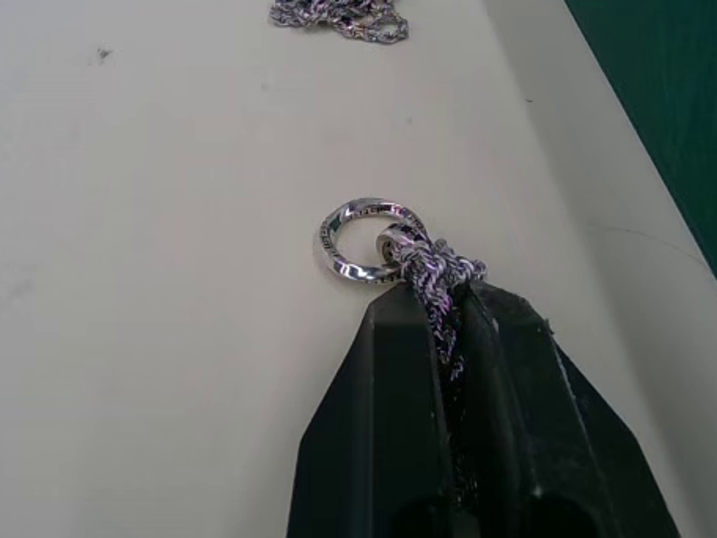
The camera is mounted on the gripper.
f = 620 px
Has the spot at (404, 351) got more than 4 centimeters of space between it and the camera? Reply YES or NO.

YES

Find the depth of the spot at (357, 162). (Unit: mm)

129 millimeters

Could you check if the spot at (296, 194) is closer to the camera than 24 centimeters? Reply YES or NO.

YES

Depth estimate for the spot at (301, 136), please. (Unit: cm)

13.4 centimeters

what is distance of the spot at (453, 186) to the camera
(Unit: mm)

125 millimeters

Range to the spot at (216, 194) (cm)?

12.5 centimeters

